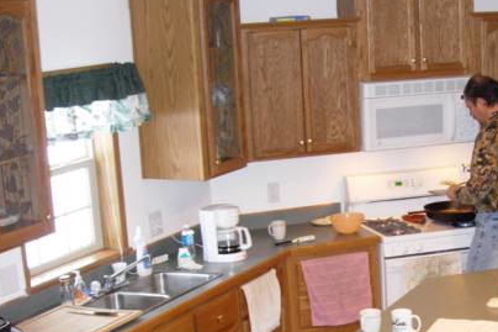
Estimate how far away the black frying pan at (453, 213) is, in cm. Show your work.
Edges: (423, 206), (475, 219)
True span ≈ 33.0 cm
Span in pixels = √((475 - 423)² + (219 - 206)²) = 54 px
Focal length ≈ 1090 px
Distance from the camera = focal length × true span / span in pixels = 1090 × 33.0 / 54 = 666.1 cm
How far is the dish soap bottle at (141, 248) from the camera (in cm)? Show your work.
Edges: (138, 227), (144, 276)
True span ≈ 26.3 cm
Span in pixels = √((144 - 138)² + (276 - 227)²) = 49 px
Distance from the camera = focal length × true span / span in pixels = 1090 × 26.3 / 49 = 585.0 cm
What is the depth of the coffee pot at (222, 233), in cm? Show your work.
Edges: (225, 203), (225, 263)
True span ≈ 32.4 cm
Span in pixels = 263 - 203 = 60 px
Distance from the camera = focal length × true span / span in pixels = 1090 × 32.4 / 60 = 588.6 cm
